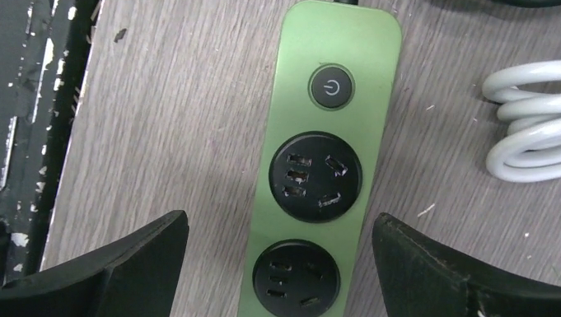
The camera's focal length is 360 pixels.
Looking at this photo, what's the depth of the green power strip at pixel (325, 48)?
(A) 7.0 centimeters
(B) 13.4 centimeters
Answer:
B
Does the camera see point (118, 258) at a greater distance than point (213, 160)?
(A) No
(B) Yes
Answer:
A
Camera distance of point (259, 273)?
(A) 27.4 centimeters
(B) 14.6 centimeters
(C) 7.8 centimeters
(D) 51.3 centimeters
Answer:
B
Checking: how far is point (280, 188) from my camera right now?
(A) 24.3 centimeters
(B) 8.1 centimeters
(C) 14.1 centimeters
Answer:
C
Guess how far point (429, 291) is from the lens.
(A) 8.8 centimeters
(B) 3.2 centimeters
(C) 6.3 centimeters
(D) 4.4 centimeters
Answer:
A
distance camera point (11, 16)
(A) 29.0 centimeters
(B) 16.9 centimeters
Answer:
B
